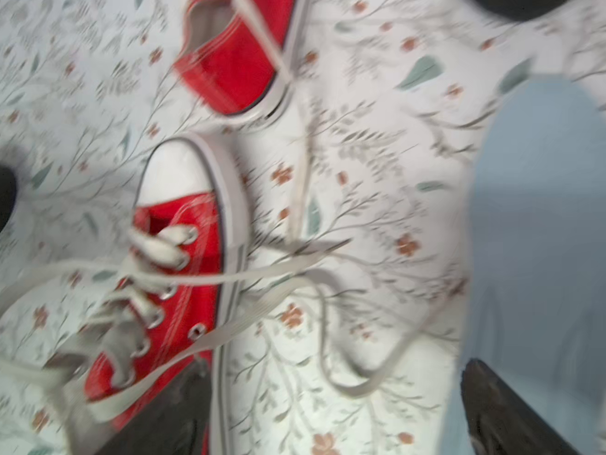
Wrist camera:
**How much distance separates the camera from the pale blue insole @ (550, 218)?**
16.2 cm

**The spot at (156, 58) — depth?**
31.9 cm

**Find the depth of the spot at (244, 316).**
22.4 cm

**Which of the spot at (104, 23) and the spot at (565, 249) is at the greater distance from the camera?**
the spot at (104, 23)

